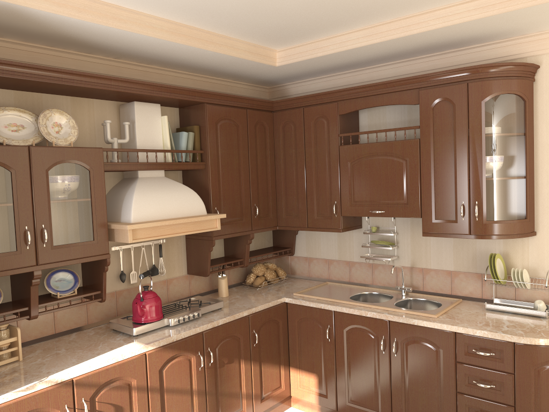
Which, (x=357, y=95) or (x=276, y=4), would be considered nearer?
(x=276, y=4)

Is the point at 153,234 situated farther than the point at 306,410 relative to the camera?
No

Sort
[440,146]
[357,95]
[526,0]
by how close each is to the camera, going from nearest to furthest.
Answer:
[526,0], [440,146], [357,95]

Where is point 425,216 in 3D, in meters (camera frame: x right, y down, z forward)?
(0.97, 0.07, 3.05)

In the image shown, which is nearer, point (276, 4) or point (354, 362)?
point (276, 4)

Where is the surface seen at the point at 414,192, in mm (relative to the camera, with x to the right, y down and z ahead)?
(909, -85, 3083)

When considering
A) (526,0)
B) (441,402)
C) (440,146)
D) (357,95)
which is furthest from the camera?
(357,95)

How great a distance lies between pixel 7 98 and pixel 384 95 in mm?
2270

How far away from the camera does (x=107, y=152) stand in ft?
9.02

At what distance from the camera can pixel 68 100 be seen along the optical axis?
2826 mm

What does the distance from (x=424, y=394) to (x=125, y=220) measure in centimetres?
204

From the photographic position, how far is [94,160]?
263 centimetres

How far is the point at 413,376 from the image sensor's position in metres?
2.87

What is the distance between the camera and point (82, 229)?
2.59 metres

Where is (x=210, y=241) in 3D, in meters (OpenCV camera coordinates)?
(-0.44, 0.25, 3.33)

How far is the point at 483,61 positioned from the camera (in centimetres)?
303

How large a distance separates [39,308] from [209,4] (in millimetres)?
1916

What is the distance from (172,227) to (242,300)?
860 millimetres

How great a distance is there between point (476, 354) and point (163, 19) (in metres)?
2.52

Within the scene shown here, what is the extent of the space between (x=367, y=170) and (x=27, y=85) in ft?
7.00

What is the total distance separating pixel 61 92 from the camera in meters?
2.69

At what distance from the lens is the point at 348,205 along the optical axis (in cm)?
341

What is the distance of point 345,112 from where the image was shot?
11.1 ft
